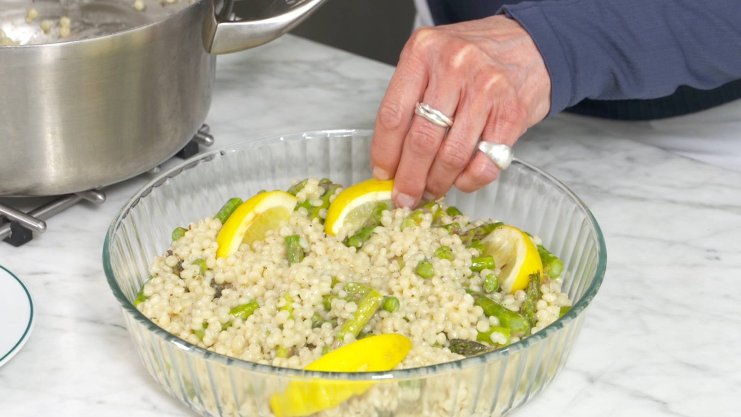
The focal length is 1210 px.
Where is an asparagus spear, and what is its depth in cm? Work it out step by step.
Pixel: (500, 312)
Opposite edges: (465, 291), (527, 329)
Apparent size = √((527 - 465)² + (329 - 291)²) = 73 px
Physical size ≈ 3.9 cm
Distance = focal length × physical size / apparent size = 1210 × 3.9 / 73 = 64.6 cm
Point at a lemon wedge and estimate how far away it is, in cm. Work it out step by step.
Pixel: (254, 220)
Opposite edges: (216, 249), (292, 195)
Apparent size = √((292 - 216)² + (249 - 195)²) = 93 px
Physical size ≈ 5.5 cm
Distance = focal length × physical size / apparent size = 1210 × 5.5 / 93 = 71.6 cm
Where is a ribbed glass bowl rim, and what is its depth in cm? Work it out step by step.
Pixel: (336, 374)
Opposite edges: (103, 251), (584, 307)
Apparent size = √((584 - 103)² + (307 - 251)²) = 484 px
Physical size ≈ 23.9 cm
Distance = focal length × physical size / apparent size = 1210 × 23.9 / 484 = 59.8 cm
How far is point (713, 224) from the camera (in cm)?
79.6
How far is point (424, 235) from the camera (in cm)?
70.6
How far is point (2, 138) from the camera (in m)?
0.694
